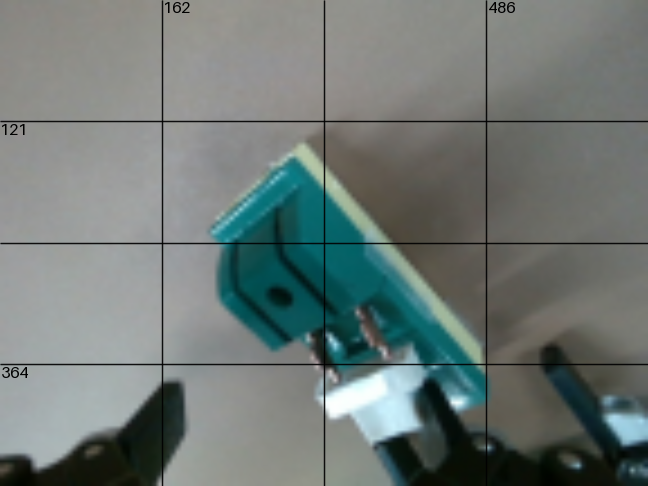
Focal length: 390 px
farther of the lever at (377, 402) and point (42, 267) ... point (42, 267)
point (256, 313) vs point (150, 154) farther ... point (150, 154)
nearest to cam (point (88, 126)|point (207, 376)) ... point (88, 126)
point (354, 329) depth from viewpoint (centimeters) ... 14.2
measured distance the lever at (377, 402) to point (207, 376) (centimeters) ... 11.9
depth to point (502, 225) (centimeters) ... 14.7
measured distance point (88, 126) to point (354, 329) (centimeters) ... 13.5
